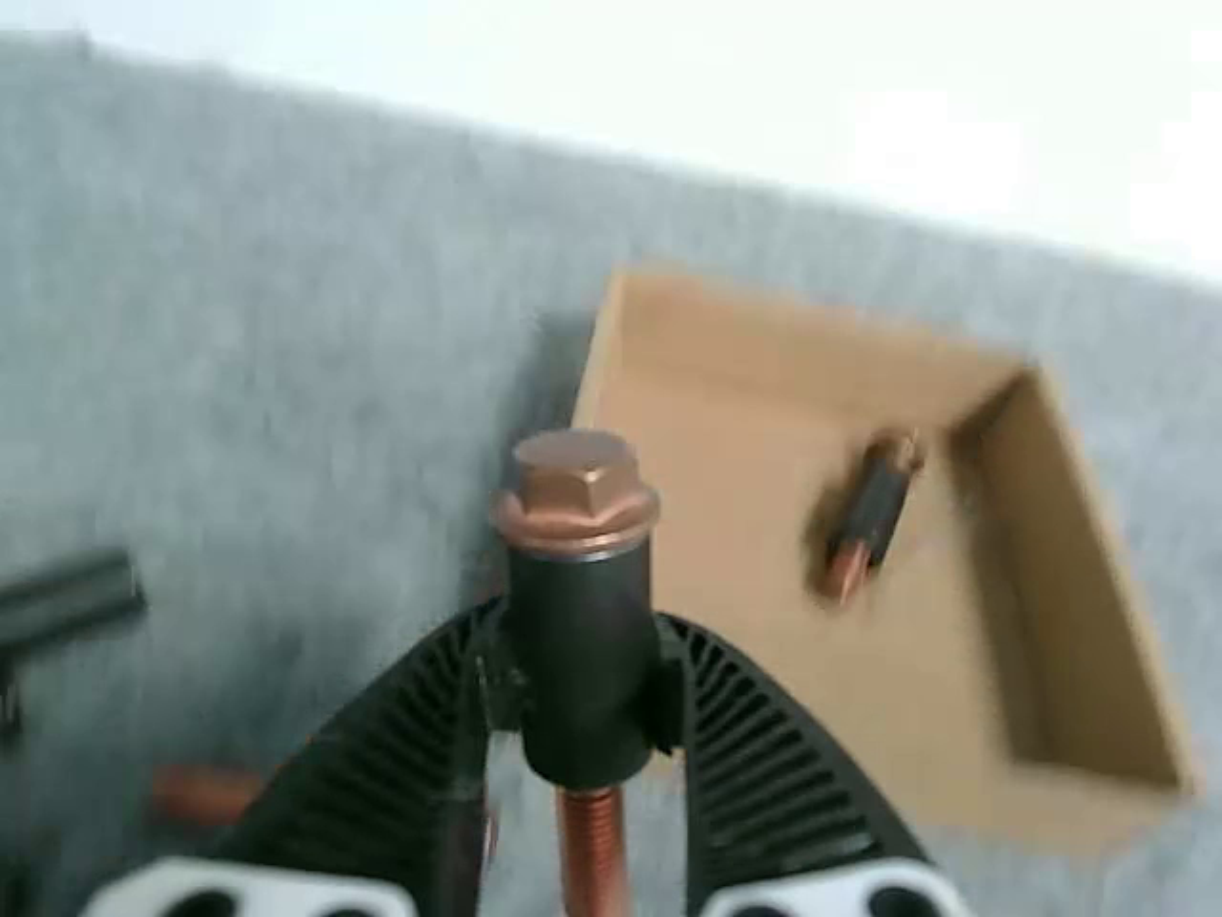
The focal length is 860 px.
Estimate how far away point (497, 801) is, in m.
0.196
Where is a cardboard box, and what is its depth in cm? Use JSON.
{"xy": [986, 677], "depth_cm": 24.8}
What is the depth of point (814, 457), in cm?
30.2
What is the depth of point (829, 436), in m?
0.312
